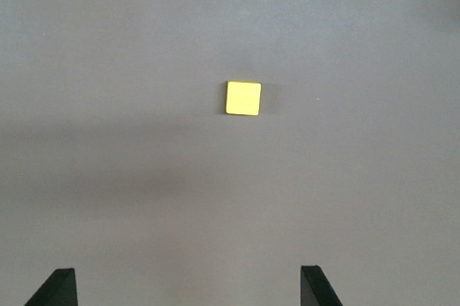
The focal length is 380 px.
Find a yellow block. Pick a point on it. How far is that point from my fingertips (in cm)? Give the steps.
Where the fingertips would meet: at (189, 274), depth ≈ 16.4 cm
Yellow block: at (243, 93), depth ≈ 58.9 cm
Ahead = object depth − fingertip depth = 58.9 − 16.4 = 42.5 cm
Right of the fingertips ≈ 5.6 cm
Down from the fingertips ≈ -12.4 cm
Total distance = √(ahead² + right² + down²) = √(42.5² + 5.6² + (-12.4)²) = 44.6 cm
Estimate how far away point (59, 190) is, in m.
0.67
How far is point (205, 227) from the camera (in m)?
0.68
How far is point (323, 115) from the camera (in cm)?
63.8
